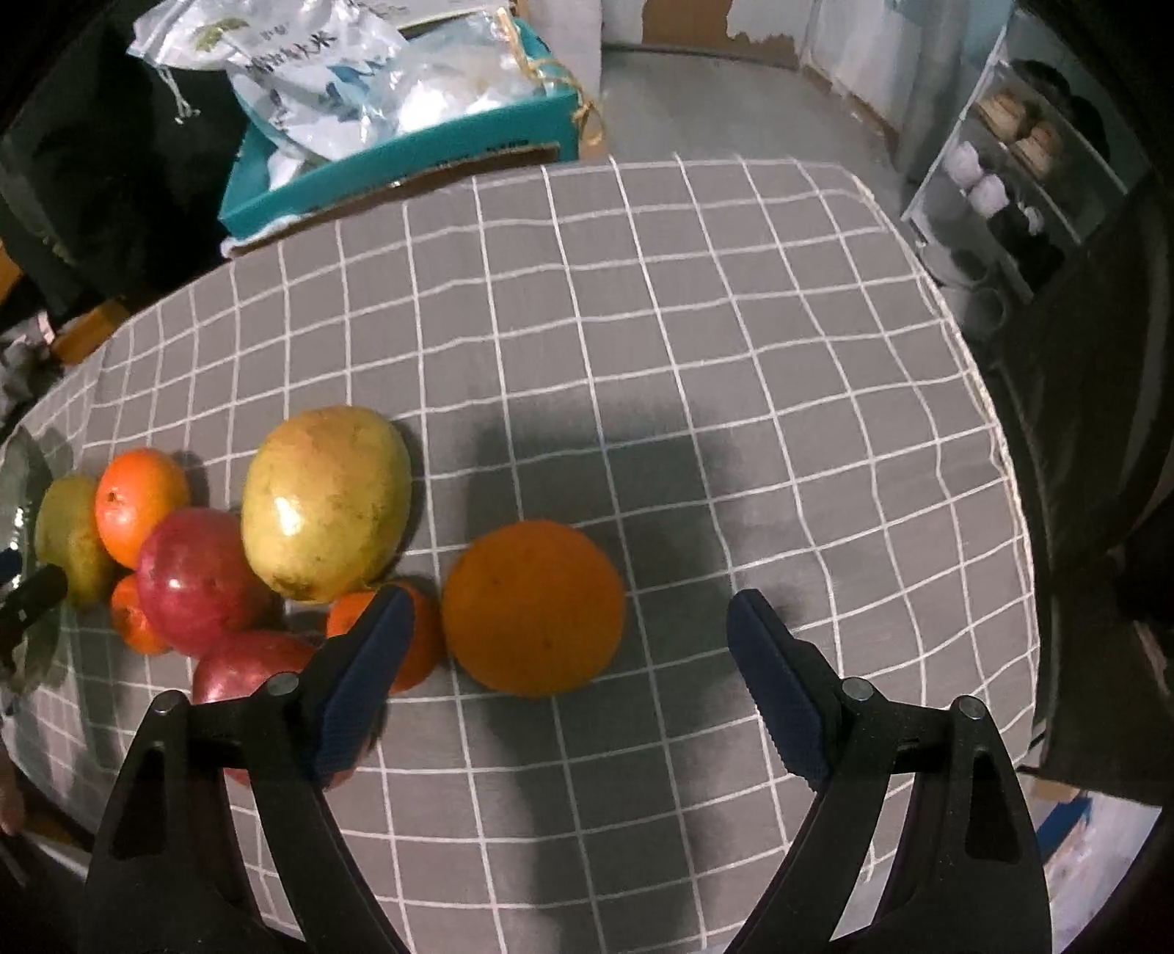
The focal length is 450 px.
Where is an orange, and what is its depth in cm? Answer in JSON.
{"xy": [532, 610], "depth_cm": 13.0}
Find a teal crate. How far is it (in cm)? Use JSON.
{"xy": [544, 120], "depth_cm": 30.8}
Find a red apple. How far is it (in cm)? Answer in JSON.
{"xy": [202, 591], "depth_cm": 13.1}
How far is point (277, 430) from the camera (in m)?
0.14
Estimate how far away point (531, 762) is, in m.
0.15
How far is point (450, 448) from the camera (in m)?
0.20
